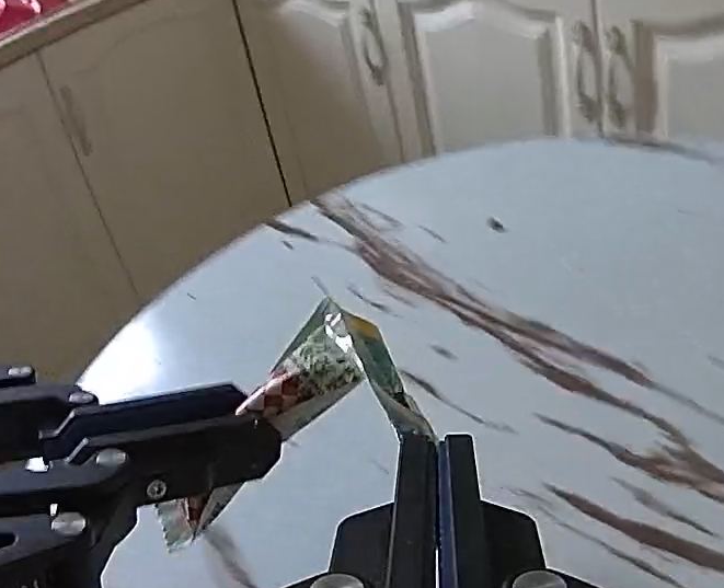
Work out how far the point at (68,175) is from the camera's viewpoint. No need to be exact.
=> 122 centimetres
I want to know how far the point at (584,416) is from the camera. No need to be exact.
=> 28 centimetres
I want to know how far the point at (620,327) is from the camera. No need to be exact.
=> 32 centimetres
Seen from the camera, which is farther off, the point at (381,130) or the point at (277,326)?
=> The point at (381,130)
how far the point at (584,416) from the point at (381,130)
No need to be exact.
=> 105 centimetres
